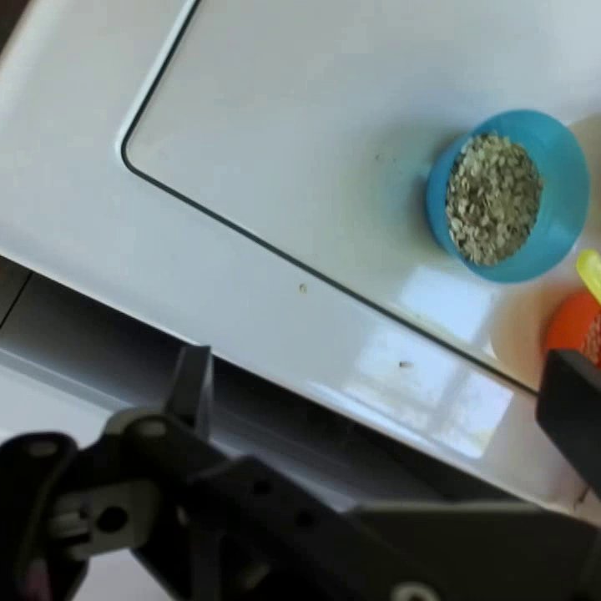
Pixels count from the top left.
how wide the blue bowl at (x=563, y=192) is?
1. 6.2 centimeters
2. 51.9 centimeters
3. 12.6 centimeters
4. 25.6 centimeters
3.

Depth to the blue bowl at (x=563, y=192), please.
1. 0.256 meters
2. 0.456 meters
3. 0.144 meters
2.

